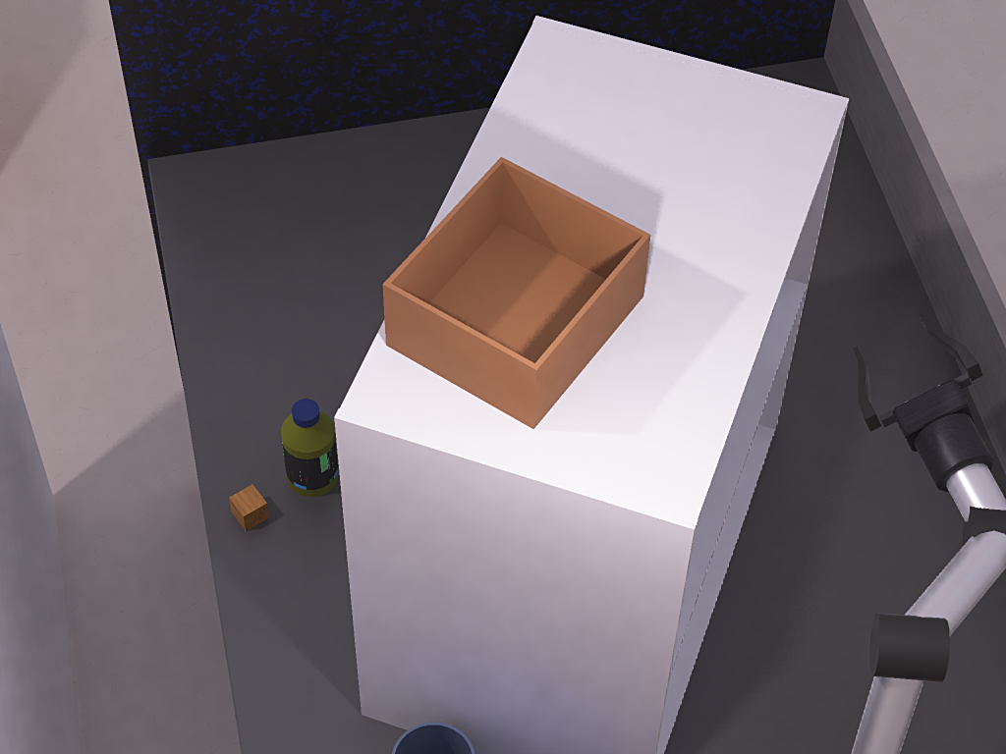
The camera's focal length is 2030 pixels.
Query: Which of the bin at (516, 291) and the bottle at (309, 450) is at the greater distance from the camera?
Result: bottle
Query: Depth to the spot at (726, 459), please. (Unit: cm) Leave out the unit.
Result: 201
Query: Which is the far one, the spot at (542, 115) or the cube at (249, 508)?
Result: cube at (249, 508)
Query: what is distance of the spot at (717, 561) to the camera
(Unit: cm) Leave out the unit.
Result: 225
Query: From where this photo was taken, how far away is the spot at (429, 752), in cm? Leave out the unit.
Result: 211
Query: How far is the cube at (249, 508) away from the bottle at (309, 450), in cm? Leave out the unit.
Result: 10
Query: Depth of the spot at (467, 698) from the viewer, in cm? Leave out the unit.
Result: 203
